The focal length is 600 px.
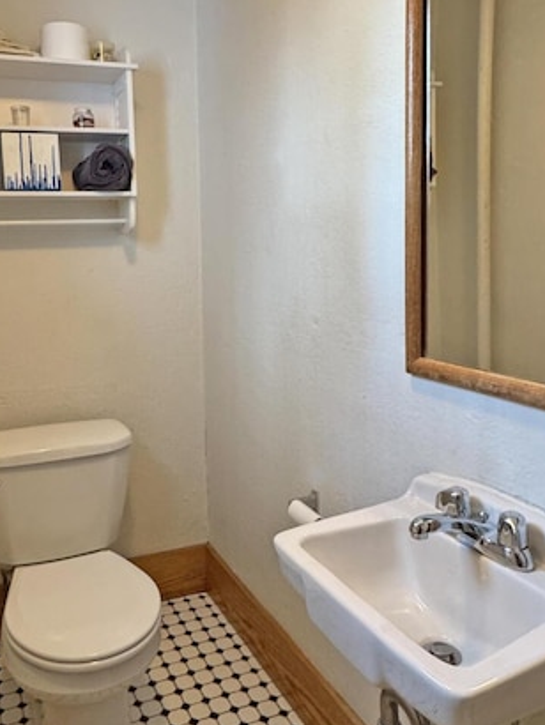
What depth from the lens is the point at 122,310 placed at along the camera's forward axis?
6.64 ft

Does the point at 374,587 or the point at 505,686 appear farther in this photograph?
the point at 374,587

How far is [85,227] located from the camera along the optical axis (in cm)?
191

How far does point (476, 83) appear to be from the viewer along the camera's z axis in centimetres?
107

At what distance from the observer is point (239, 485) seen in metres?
2.02

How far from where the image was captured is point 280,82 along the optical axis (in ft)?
5.11

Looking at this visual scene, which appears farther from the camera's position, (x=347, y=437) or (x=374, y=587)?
(x=347, y=437)

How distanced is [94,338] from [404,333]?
1.14 meters

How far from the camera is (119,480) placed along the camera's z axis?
6.01ft

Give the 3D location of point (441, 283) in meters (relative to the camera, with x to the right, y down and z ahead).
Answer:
(0.31, -0.15, 1.18)

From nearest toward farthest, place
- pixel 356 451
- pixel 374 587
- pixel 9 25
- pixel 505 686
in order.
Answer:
pixel 505 686 → pixel 374 587 → pixel 356 451 → pixel 9 25

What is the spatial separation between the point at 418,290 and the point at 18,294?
4.20 ft

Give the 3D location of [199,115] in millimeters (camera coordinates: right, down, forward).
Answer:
(-266, -860, 2032)

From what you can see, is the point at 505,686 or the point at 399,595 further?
the point at 399,595

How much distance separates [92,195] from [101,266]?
0.87ft

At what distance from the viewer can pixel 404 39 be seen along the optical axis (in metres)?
1.18

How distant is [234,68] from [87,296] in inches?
33.6

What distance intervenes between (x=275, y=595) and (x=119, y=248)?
3.97 feet

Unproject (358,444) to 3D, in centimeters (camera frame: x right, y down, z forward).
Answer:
(18, 18, 143)

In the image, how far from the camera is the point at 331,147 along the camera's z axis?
141 centimetres

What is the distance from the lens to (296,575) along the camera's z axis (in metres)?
1.01

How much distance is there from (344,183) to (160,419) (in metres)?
1.14

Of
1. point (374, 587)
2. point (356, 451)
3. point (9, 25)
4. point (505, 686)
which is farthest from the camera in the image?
point (9, 25)
